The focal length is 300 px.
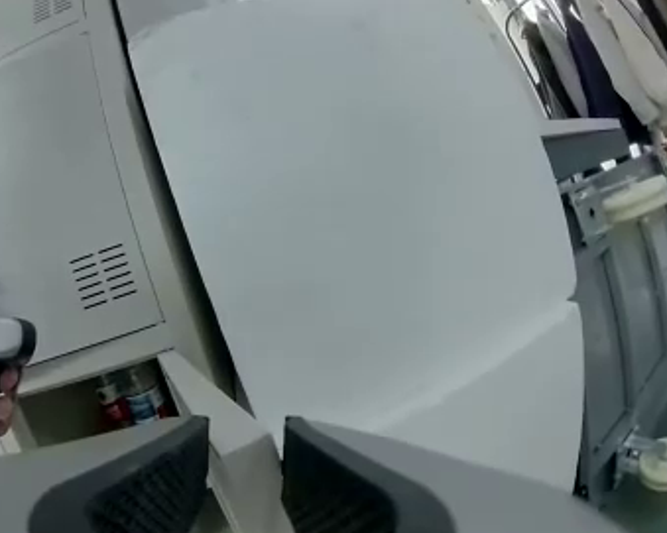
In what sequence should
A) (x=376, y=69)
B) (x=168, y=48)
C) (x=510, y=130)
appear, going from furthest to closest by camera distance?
1. (x=510, y=130)
2. (x=376, y=69)
3. (x=168, y=48)

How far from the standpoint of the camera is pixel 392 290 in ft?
1.111

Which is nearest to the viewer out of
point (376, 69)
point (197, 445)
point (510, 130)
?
point (197, 445)

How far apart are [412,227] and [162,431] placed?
1.050ft

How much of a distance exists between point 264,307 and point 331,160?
0.172 meters

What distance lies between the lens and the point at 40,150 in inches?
9.14

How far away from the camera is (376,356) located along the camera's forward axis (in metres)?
0.332

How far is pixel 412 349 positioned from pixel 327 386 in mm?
107

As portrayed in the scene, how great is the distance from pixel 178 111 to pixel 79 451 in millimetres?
317

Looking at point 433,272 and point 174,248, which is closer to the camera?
point 174,248

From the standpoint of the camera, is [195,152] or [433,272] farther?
[433,272]

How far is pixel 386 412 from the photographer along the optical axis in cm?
33.4

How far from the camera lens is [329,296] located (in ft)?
1.032

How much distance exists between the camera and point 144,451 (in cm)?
6.5

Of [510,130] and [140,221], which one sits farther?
[510,130]

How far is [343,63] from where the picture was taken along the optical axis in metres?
0.324

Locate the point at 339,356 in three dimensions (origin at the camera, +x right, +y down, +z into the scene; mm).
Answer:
(8, 97, 318)

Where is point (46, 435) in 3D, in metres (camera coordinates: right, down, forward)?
(-0.402, 0.255, 0.266)

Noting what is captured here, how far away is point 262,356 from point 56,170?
32.6 centimetres

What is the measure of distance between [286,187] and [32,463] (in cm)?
29.1

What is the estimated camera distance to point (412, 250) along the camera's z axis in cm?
34.7

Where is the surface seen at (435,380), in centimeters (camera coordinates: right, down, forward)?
(12.8, 13.6, 35.8)

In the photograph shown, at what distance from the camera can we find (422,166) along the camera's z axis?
0.353 metres
